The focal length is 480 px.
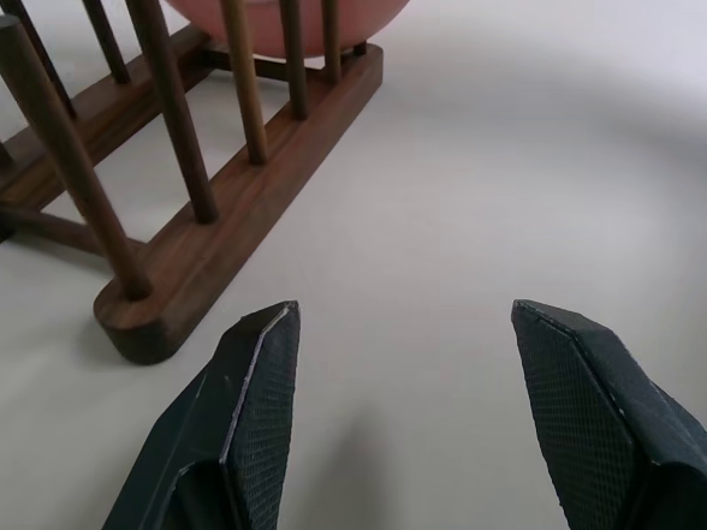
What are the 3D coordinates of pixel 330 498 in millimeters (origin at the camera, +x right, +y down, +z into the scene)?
(-6, 58, 117)

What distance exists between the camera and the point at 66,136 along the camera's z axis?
109 millimetres

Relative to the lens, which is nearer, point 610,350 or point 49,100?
point 610,350

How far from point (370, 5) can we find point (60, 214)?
16.3 centimetres

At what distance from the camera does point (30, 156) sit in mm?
195

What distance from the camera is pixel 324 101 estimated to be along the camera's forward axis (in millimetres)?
222

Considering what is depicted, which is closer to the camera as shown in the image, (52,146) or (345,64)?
(52,146)

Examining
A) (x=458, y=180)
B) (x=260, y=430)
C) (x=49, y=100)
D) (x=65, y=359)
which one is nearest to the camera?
(x=260, y=430)

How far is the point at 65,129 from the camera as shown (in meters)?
0.108

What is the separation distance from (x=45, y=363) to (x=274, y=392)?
103mm

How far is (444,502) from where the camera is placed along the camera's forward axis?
11.4 cm

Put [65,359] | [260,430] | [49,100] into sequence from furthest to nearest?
[65,359] → [49,100] → [260,430]

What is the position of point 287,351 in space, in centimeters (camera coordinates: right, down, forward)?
(-1.4, 1.9, 10.2)

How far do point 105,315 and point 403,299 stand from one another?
0.306ft

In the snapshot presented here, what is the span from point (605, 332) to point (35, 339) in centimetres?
16.3

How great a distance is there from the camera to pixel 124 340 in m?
0.140

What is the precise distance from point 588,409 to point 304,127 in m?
0.171

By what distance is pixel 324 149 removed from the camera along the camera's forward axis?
0.721ft

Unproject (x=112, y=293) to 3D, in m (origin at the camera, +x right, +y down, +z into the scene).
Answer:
(-0.073, 0.009, 0.144)

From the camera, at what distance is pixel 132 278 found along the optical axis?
0.454ft

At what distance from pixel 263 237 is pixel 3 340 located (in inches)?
3.61

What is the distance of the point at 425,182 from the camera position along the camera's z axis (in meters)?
0.210

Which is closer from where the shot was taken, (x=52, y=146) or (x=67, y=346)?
(x=52, y=146)
